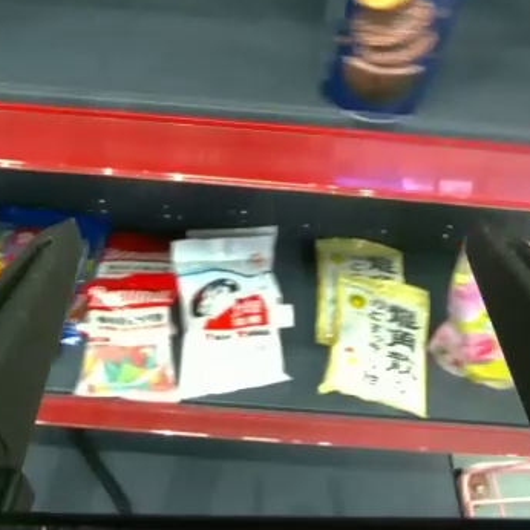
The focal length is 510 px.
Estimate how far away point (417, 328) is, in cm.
68.5
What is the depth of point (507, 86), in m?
0.35
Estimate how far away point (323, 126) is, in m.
0.31
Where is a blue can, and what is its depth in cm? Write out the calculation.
Pixel: (388, 40)
Endpoints: (339, 31), (440, 55)
Apparent size = sqrt((440 - 339)**2 + (55 - 31)**2) = 104 px
Physical size ~ 5.8 cm
Depth = focal length * physical size / apparent size = 510 * 5.8 / 104 = 28.4 cm
